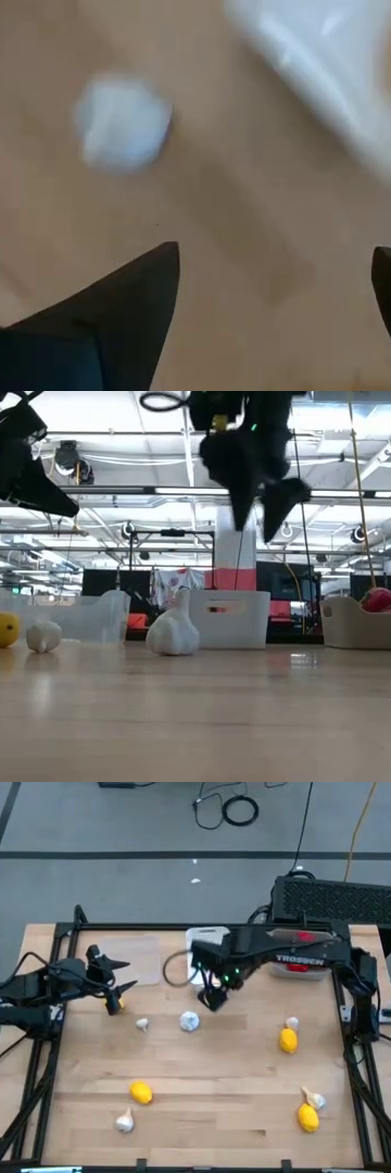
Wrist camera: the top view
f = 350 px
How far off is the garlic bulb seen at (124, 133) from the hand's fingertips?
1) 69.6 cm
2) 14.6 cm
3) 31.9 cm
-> 2) 14.6 cm
